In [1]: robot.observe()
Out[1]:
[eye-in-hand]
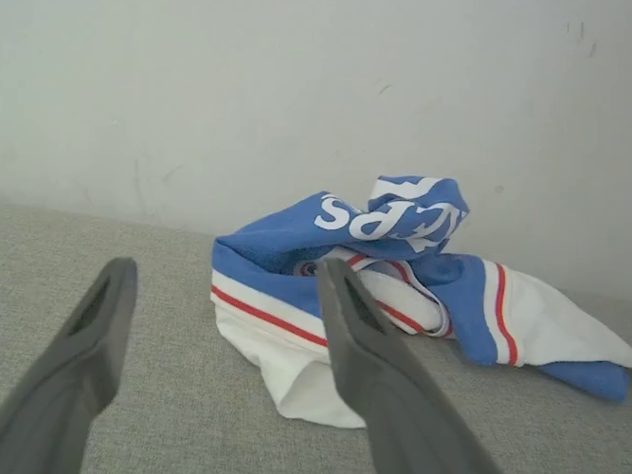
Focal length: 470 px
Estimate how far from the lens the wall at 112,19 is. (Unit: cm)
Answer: Roughly 40.6 centimeters.
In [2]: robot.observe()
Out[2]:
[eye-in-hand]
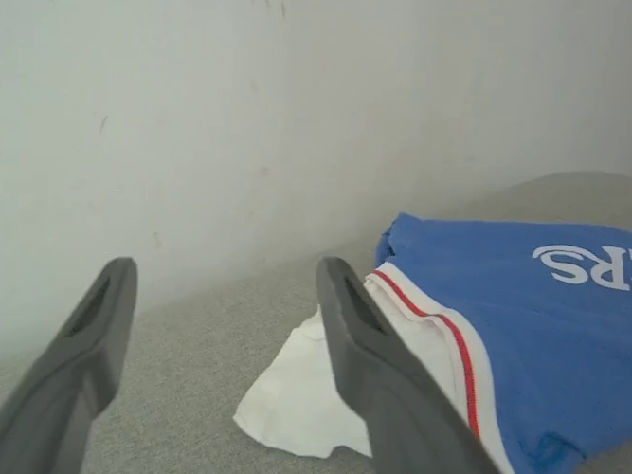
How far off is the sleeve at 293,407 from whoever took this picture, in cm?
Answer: Roughly 26.5 centimeters.
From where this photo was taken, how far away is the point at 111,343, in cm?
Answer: Roughly 8.1 centimeters.
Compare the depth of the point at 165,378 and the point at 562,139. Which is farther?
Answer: The point at 562,139.
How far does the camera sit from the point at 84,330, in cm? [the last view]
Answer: Roughly 8.0 centimeters.
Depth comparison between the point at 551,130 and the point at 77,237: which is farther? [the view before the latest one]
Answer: The point at 551,130.
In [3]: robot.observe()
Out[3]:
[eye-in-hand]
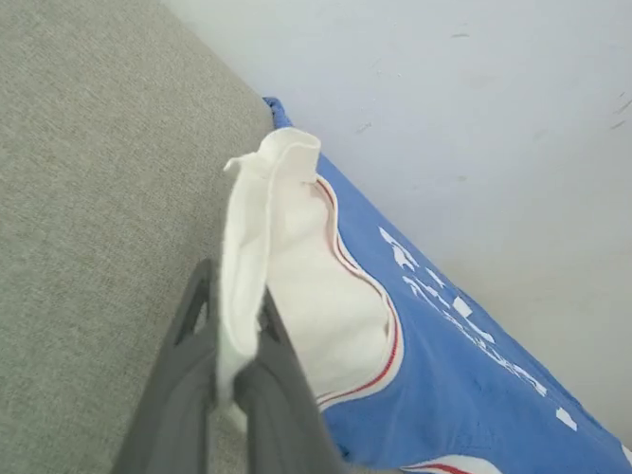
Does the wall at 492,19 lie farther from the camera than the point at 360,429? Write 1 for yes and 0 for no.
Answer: 1
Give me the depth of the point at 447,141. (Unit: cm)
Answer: Roughly 53.4 centimeters.
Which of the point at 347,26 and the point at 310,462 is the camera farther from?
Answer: The point at 347,26.
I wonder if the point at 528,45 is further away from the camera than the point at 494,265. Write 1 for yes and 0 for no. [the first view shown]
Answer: 1
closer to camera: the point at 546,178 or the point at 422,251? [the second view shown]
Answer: The point at 422,251.
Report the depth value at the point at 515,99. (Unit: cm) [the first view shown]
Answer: Roughly 48.5 centimeters.
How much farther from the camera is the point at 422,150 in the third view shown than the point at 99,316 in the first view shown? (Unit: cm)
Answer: 46.2 centimeters.
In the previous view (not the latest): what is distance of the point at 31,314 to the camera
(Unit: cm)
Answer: Roughly 42.2 centimeters.
